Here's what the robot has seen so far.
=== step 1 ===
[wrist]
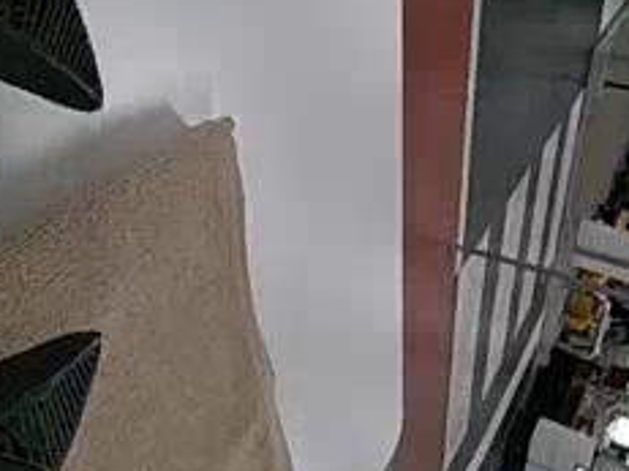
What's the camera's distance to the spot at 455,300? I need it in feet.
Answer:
13.4 feet
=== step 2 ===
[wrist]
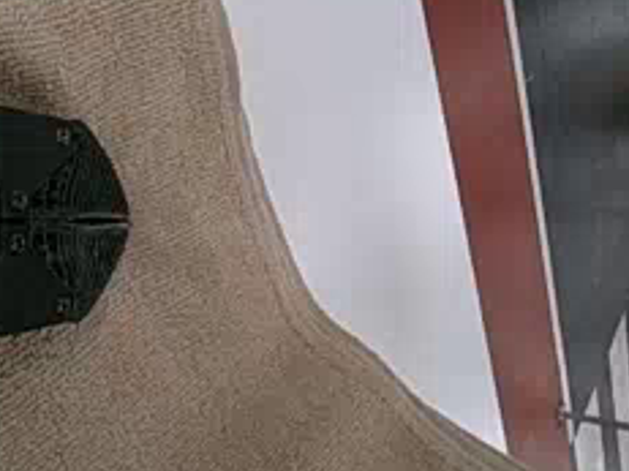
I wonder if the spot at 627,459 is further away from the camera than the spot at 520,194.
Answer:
yep
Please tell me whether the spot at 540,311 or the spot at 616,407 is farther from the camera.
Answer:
the spot at 616,407
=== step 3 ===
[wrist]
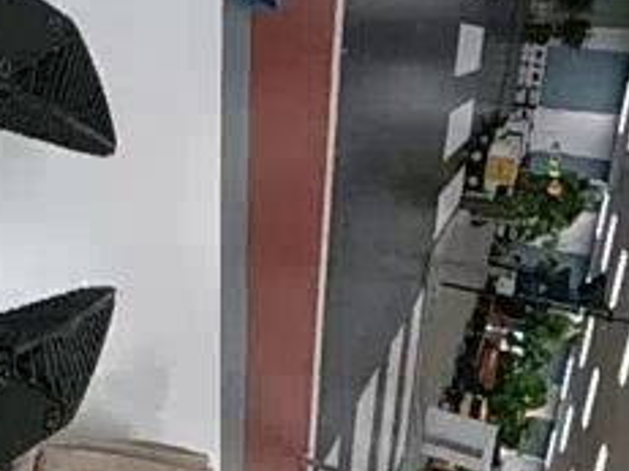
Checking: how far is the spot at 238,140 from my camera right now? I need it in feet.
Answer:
7.1 feet
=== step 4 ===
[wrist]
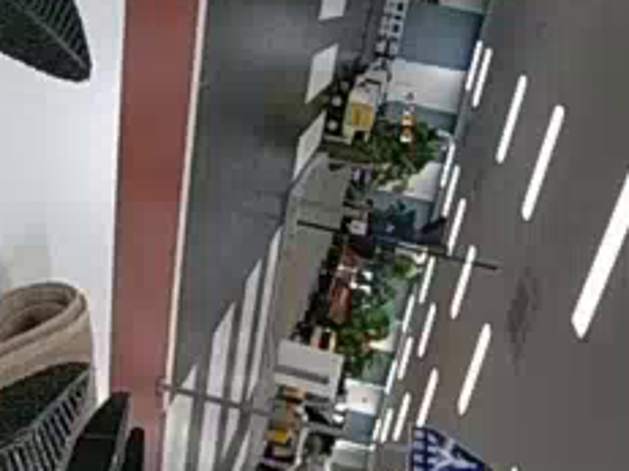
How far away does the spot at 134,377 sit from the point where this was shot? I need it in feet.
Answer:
10.8 feet
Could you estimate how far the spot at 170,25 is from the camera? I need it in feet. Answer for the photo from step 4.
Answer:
8.7 feet
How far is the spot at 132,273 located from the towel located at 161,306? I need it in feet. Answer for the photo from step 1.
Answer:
0.1 feet
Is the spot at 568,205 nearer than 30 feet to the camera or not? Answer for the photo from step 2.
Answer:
yep
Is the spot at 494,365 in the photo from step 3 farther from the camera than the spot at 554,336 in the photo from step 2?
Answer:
yep
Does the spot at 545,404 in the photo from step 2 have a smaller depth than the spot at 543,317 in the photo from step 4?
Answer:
yep
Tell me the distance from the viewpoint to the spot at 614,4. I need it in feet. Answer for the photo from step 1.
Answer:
20.8 feet
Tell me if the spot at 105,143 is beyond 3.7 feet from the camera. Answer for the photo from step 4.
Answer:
nope
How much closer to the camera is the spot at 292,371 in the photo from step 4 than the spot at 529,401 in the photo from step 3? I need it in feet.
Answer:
8.7 feet
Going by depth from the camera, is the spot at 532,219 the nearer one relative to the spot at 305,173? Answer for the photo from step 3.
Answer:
nope
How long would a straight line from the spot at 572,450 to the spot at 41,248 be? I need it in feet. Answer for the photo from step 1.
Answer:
29.4 feet
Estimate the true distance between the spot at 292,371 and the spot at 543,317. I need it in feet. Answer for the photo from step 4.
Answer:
12.6 feet
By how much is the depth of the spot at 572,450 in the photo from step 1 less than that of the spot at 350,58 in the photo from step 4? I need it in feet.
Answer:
6.2 feet
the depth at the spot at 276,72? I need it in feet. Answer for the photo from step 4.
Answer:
16.3 feet
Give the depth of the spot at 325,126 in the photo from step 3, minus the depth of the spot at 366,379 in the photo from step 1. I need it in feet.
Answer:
7.9 feet
